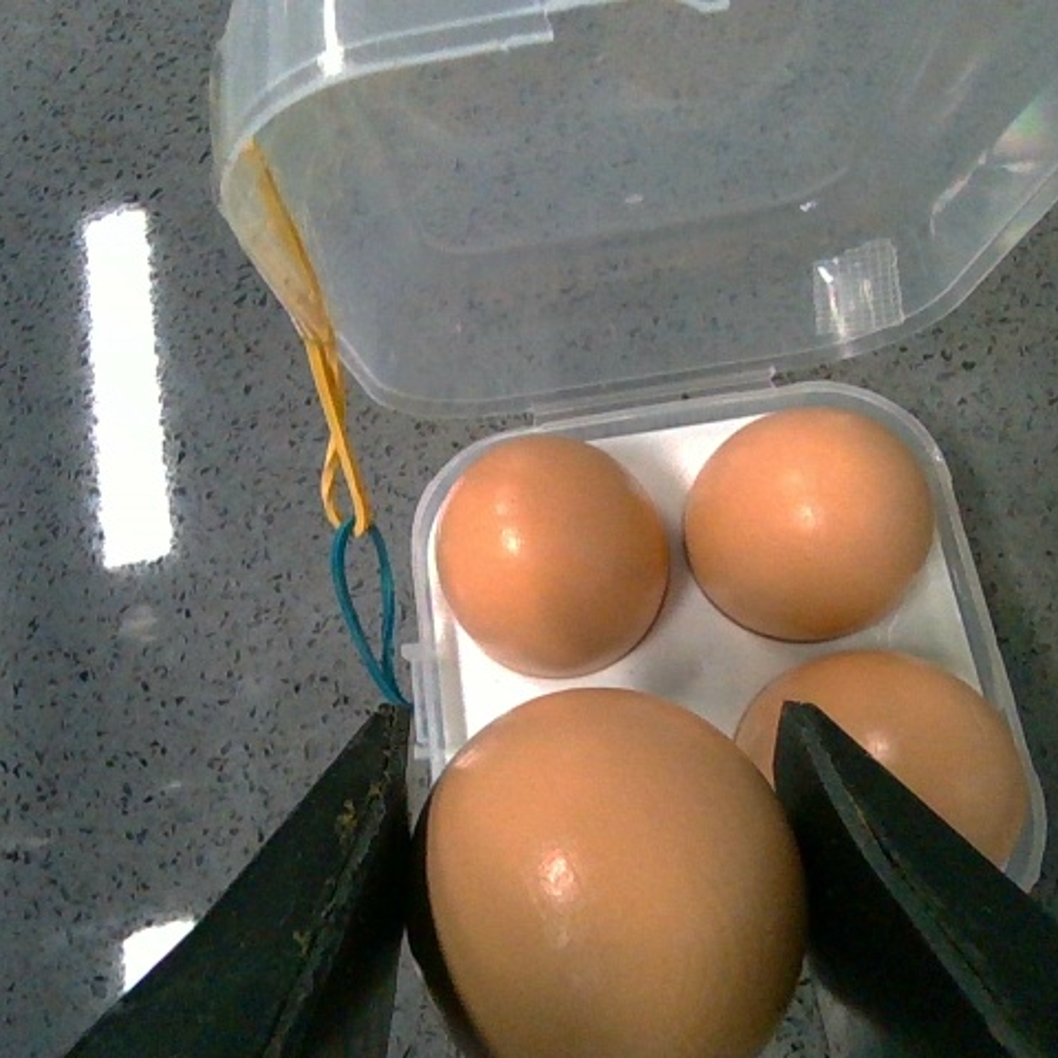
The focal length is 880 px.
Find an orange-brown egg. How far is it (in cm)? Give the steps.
Position in the image: (807, 516)
Opposite edges: (684, 524), (933, 524)
Size in pixels = 933 - 684 = 249 px
True size ≈ 4.0 cm
Depth = focal length * true size / size in pixels = 880 * 4.0 / 249 = 14.1 cm
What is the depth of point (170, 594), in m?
0.21
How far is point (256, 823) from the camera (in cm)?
18.8
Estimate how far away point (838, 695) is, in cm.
13.2
